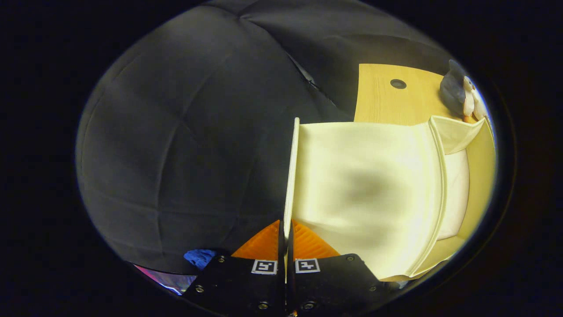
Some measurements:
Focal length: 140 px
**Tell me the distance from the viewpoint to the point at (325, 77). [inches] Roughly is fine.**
~25 inches.

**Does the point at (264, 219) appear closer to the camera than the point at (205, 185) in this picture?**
Nope.

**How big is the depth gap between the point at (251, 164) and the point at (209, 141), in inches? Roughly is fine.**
~6 inches.

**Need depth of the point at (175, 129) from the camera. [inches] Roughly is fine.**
~14 inches.

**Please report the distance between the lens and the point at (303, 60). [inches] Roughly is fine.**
~22 inches.

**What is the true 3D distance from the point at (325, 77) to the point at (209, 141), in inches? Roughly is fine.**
~27 inches.

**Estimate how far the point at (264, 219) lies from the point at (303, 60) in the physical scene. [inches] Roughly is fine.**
~40 inches.

